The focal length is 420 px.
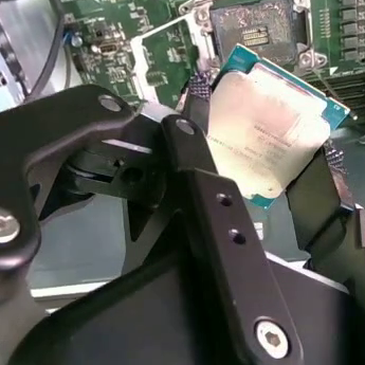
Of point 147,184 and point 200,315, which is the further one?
point 147,184

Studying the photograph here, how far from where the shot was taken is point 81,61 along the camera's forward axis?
13.15 inches

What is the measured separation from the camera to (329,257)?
0.378 feet

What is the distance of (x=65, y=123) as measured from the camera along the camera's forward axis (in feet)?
0.298

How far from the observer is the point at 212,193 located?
8.6 centimetres

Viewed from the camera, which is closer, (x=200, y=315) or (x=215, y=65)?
(x=200, y=315)

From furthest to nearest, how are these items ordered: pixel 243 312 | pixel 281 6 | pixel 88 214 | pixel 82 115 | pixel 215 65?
pixel 88 214, pixel 215 65, pixel 281 6, pixel 82 115, pixel 243 312

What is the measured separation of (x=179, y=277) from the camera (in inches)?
2.87

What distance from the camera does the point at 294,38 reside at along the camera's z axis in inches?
11.78

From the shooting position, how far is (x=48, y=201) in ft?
0.327

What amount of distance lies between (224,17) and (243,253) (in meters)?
0.258

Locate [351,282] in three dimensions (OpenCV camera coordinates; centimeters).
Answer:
(3.9, 2.3, 9.4)

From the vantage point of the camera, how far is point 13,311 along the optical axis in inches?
2.58

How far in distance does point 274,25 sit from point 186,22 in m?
0.065

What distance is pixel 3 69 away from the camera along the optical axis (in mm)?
264

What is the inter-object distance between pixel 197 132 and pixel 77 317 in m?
0.062

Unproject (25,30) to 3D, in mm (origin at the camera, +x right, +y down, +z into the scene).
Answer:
(-123, -121, 340)

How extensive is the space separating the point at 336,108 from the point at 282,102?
2.0 centimetres

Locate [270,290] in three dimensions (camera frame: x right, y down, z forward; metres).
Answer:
(0.015, 0.018, 0.070)

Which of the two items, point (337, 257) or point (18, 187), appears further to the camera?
point (337, 257)

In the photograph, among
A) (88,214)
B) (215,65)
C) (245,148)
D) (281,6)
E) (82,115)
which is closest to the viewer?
(82,115)

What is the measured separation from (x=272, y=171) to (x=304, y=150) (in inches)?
0.53
